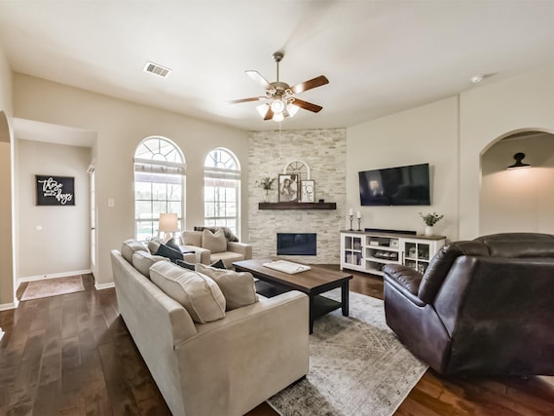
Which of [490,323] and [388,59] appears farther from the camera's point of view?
[388,59]

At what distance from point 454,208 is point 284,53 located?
366cm

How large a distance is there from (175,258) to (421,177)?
4.25 m

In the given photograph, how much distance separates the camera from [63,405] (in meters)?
1.61

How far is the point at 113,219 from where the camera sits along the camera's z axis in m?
4.07

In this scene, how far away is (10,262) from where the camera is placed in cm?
310

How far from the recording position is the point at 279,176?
19.4 ft

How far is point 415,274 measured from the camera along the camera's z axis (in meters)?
2.43

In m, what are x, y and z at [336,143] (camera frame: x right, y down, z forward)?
(1.35, -1.47, 5.90)

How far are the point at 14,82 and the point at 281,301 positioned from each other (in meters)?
4.51

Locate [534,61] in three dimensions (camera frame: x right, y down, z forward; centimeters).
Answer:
(319, -182, 332)

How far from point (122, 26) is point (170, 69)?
0.81 meters

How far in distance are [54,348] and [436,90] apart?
5781 mm

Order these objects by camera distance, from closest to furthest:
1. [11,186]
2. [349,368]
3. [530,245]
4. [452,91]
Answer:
[530,245]
[349,368]
[11,186]
[452,91]

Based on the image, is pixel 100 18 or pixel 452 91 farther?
pixel 452 91

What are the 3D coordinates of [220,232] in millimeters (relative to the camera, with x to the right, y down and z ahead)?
(-1056, 450, 4687)

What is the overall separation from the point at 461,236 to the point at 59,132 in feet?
21.7

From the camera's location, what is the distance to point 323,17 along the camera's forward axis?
7.91 feet

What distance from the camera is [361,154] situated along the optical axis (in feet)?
18.3

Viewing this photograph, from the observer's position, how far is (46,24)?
242cm

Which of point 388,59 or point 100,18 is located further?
point 388,59

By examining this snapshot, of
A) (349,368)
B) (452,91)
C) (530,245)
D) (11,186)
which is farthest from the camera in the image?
(452,91)

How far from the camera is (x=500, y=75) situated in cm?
365
